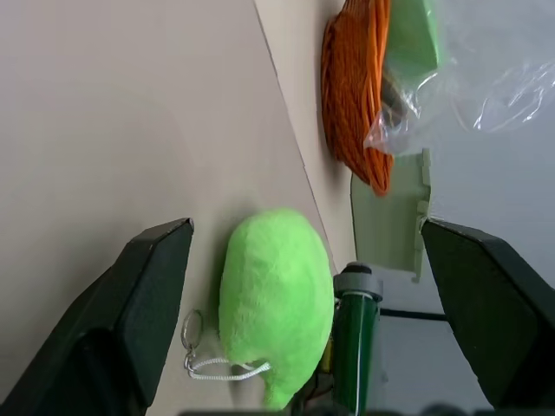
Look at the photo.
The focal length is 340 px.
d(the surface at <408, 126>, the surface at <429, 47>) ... 7.9cm.
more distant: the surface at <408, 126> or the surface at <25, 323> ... The surface at <408, 126>.
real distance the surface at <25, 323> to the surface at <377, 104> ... 32.0cm.
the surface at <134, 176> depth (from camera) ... 10.6cm.
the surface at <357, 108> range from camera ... 34.5cm.
